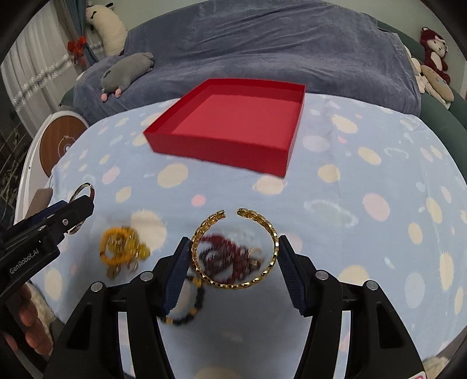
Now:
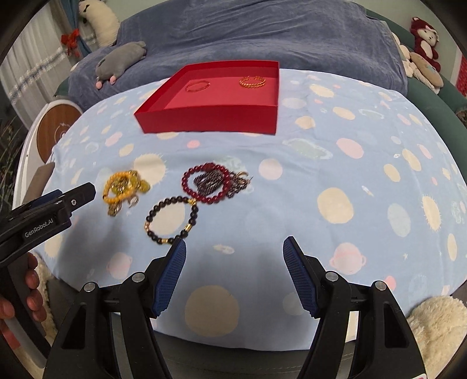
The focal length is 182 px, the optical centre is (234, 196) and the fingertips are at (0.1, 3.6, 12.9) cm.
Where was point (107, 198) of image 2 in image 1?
[104, 257]
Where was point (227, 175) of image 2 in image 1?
[238, 253]
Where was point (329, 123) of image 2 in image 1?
[355, 172]
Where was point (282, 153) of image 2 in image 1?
[303, 224]
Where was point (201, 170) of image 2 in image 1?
[208, 242]
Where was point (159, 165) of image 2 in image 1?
[159, 226]
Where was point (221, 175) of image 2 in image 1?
[231, 253]
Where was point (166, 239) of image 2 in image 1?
[171, 319]
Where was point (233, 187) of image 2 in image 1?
[244, 268]
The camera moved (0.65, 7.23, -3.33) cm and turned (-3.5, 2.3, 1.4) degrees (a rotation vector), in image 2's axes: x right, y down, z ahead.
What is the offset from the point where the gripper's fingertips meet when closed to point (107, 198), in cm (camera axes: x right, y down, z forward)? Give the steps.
Same point in image 1: (104, 257)
Lens distortion: too large to triangulate
Estimated depth: about 22.1 cm
Right of the camera: about -18.8 cm
Down from the camera: about 0.3 cm
Offset = (right, down, depth) - fingertips = (-18.8, 0.3, 22.1) - (0.1, 3.6, 12.9) = (-18.9, -3.3, 9.2) cm
Would the fingertips close on that exact spot? no
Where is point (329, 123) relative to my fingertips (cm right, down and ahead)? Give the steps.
Same point in image 1: (355, 172)
Lens distortion: too large to triangulate
Estimated depth: about 26.2 cm
Right of the camera: about 16.4 cm
Down from the camera: about -12.5 cm
Offset = (right, down, depth) - fingertips = (16.4, -12.5, 26.2) - (0.1, 3.6, 12.9) = (16.3, -16.1, 13.3) cm
Would the fingertips close on that exact spot? no
